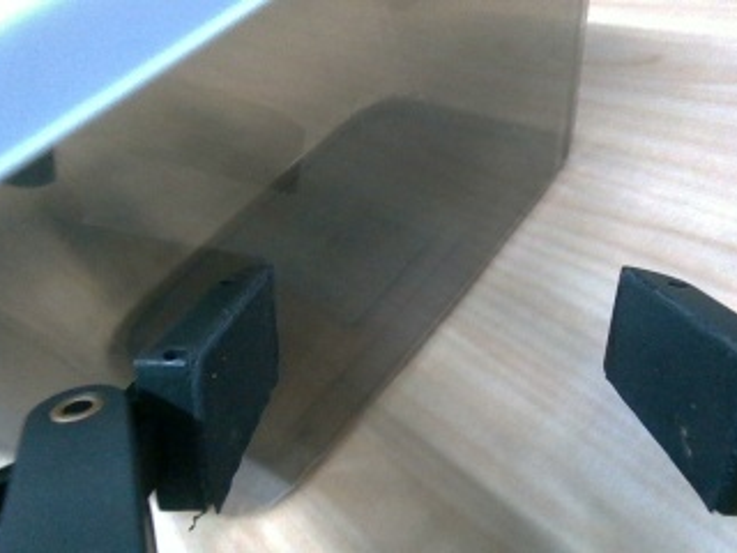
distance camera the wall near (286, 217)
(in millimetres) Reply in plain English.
From where the picture was taken, the wall near (286, 217) is about 93 mm away.
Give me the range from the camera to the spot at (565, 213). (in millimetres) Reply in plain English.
The camera sees the spot at (565, 213) at a depth of 185 mm.
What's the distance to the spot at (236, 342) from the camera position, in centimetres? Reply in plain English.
The spot at (236, 342) is at a depth of 7.7 cm.
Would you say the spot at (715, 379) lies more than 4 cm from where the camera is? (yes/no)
yes
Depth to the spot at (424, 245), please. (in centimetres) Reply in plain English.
From the viewpoint of this photo, the spot at (424, 245) is 14.5 cm away.
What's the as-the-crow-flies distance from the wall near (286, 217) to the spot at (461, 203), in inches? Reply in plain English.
The wall near (286, 217) and the spot at (461, 203) are 3.0 in apart.
